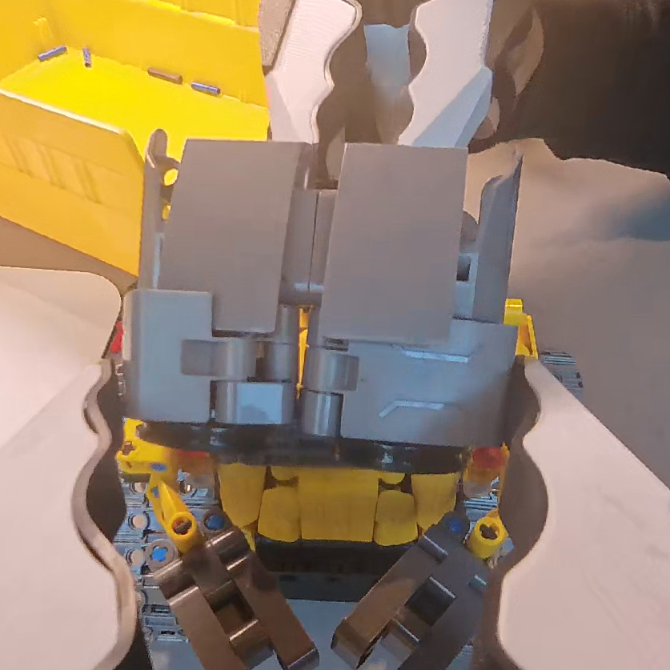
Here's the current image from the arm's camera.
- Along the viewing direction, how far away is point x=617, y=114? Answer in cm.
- Around 36.5 cm
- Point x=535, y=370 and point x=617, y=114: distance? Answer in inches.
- Around 11.4 in
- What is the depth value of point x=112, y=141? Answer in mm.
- Around 289 mm
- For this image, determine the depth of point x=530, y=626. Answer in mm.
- Around 71 mm
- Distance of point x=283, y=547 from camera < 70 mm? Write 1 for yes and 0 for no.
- 0
